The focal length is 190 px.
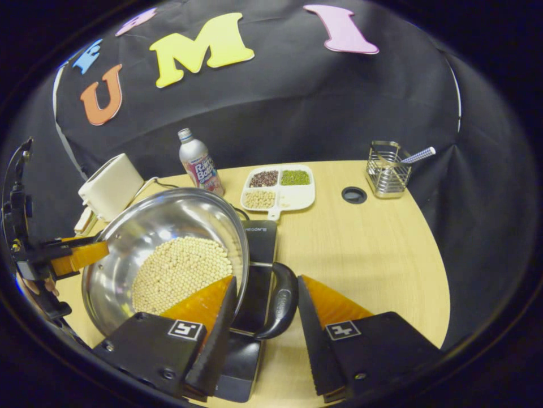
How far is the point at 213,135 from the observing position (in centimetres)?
56.9

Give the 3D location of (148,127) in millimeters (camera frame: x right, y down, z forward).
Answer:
(-466, -338, 519)

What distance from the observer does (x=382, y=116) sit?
42.2 centimetres

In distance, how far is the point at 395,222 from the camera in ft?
0.918

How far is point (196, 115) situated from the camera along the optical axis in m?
0.511

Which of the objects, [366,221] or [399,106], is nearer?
[366,221]

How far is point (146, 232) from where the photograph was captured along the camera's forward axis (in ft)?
0.772

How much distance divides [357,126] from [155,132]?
28.00 inches

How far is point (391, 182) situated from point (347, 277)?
0.710 ft

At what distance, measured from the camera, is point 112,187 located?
16.65 inches

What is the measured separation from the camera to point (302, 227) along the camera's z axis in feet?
1.033

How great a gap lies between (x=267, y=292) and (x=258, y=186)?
29.2 cm

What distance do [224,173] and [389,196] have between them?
0.441m

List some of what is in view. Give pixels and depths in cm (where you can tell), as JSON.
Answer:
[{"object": "pot", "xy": [184, 219], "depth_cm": 24.0}, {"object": "cooktop", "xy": [261, 238], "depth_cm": 26.1}, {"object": "wire basket", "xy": [386, 170]}]

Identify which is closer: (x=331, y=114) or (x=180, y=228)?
(x=180, y=228)

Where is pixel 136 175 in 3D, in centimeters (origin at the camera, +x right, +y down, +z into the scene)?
(-50.9, -12.4, 54.1)

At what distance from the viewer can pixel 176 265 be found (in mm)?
205

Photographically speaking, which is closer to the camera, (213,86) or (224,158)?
(213,86)
